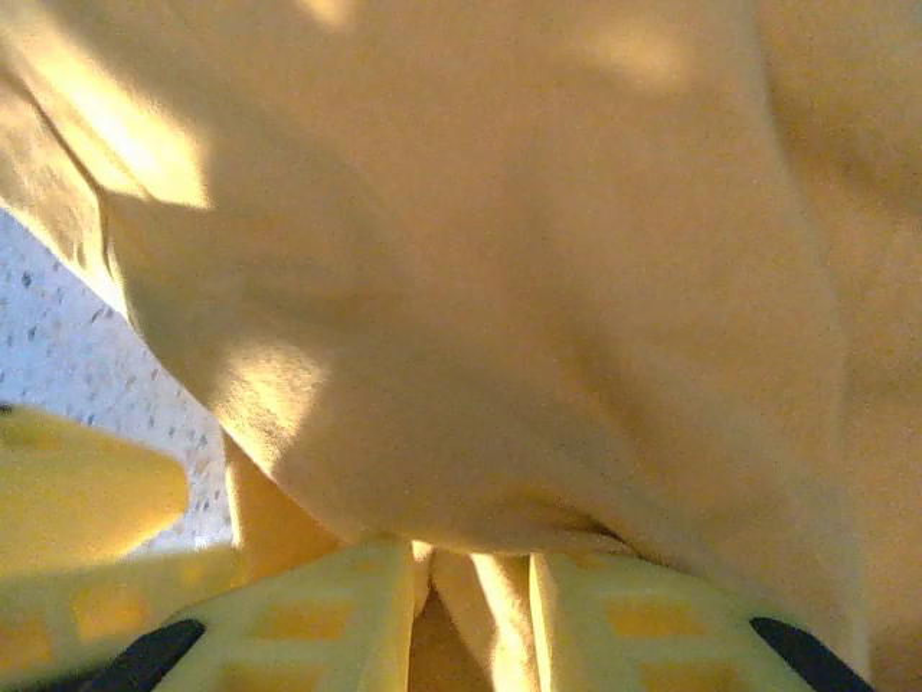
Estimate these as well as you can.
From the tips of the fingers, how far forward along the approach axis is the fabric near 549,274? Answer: 27mm from the fingertips.
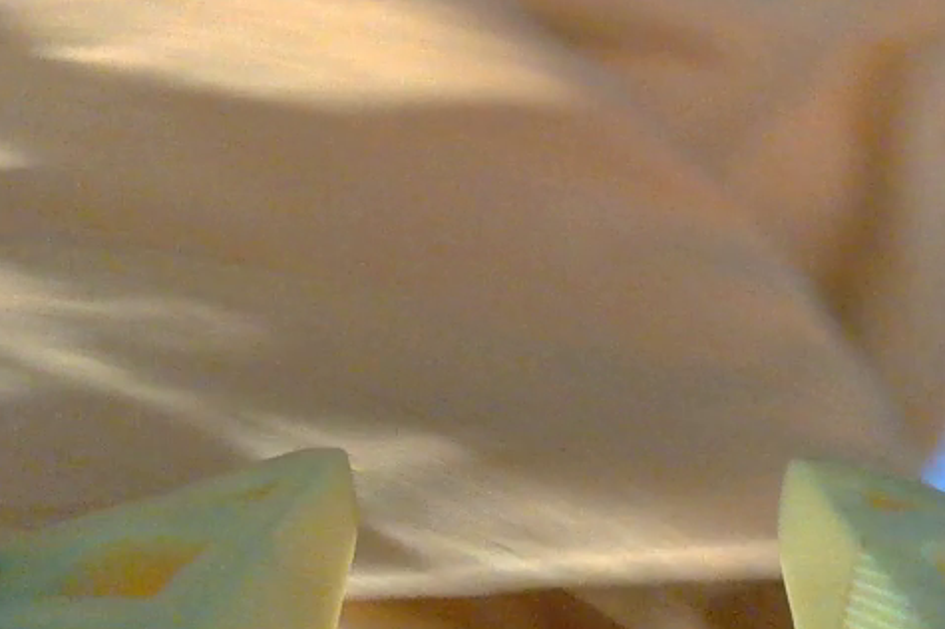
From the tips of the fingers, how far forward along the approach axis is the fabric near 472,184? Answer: 81mm from the fingertips.
